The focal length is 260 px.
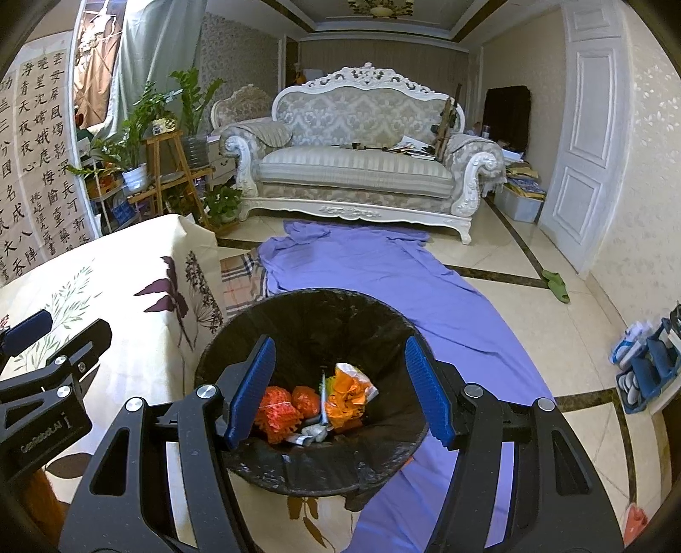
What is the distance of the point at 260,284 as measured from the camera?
1228mm

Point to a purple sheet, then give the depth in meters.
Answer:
(383, 272), 1.325 meters

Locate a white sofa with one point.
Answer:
(362, 153)

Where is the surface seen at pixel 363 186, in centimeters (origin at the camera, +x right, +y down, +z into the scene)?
(13.3, -53.5, 151.9)

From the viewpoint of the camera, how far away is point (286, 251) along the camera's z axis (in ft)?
4.794

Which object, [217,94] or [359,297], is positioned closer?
[359,297]

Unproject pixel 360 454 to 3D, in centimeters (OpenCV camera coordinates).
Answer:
(1.8, 17.1, 20.7)

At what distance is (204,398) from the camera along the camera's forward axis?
6.7cm

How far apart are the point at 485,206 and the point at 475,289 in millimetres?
1492

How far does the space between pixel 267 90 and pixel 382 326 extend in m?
4.679

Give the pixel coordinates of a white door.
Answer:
(596,141)

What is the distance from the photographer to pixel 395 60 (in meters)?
3.590

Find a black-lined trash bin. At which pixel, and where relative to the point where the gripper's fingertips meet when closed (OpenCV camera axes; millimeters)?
(315, 323), offset (-41, 35, 256)

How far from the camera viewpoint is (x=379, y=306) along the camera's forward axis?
34.8 centimetres

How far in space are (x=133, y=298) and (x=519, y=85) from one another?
3909 millimetres

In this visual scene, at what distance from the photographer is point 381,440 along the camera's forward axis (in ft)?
0.743

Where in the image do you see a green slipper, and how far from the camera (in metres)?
[556, 285], 1.238 metres

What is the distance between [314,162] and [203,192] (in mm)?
759

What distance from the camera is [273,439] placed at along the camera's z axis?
11.21 inches

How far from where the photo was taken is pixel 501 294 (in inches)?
47.67

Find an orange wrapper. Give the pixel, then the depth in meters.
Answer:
(349,389), 0.316 meters

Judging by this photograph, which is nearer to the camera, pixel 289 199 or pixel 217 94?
pixel 289 199
